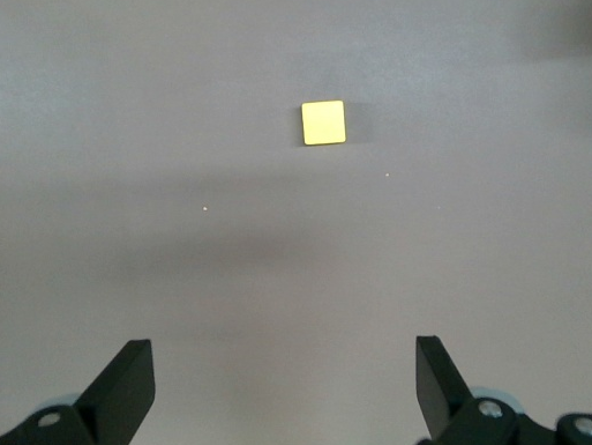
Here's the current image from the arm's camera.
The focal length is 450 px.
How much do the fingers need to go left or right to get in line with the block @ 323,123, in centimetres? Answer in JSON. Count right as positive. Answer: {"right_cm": 2.5}
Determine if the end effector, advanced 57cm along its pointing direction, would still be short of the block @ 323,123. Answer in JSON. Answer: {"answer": false}
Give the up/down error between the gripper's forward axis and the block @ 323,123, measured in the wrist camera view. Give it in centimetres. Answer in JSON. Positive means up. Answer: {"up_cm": 8.8}
